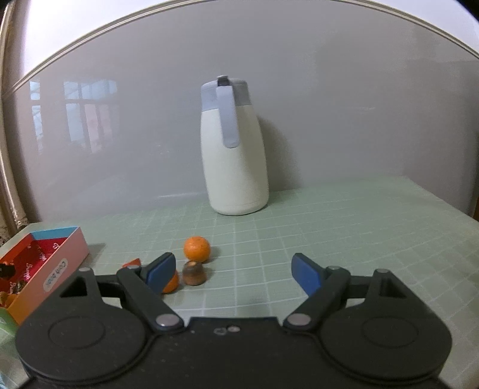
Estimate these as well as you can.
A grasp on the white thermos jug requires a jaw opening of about 0.12 metres.
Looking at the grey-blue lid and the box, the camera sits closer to the box.
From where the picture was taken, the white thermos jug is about 0.33 metres away.
